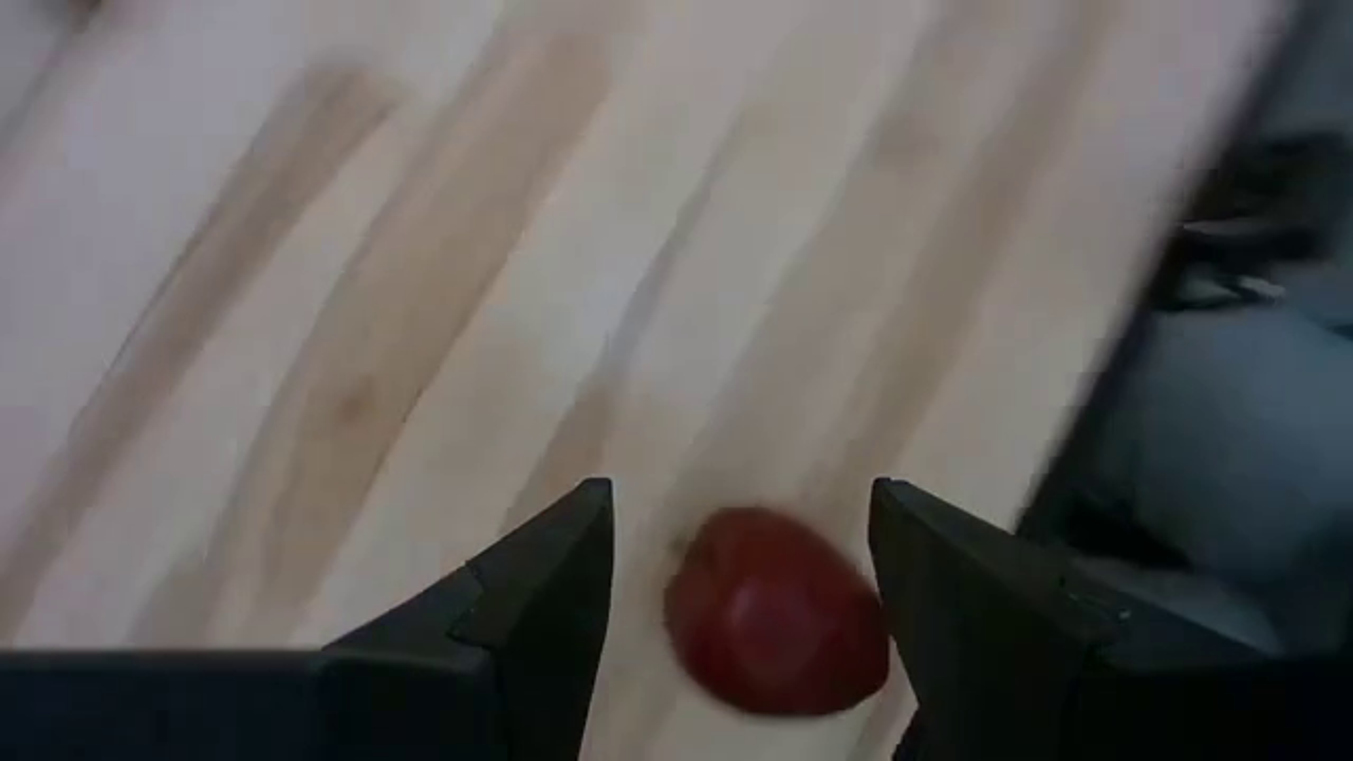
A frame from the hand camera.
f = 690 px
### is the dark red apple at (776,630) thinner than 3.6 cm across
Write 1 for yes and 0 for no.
0

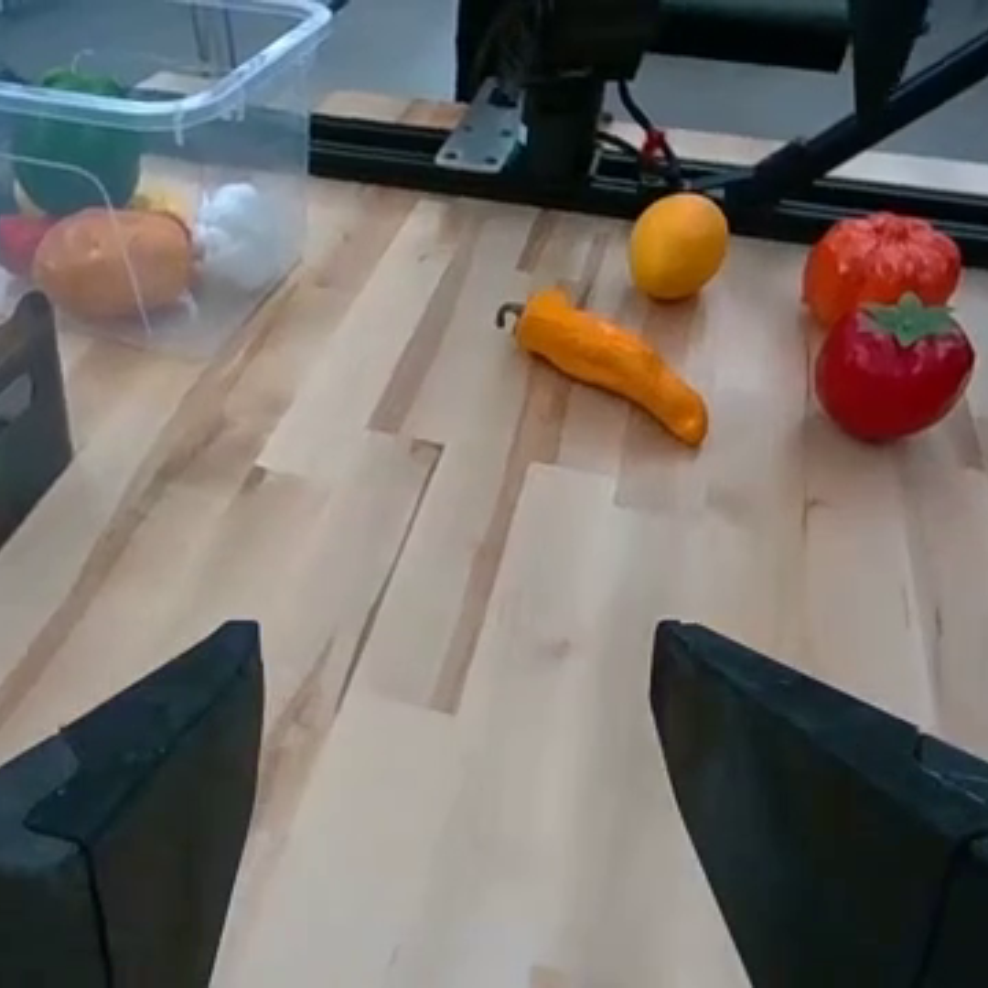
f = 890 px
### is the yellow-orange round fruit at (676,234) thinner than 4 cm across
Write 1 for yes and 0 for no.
0

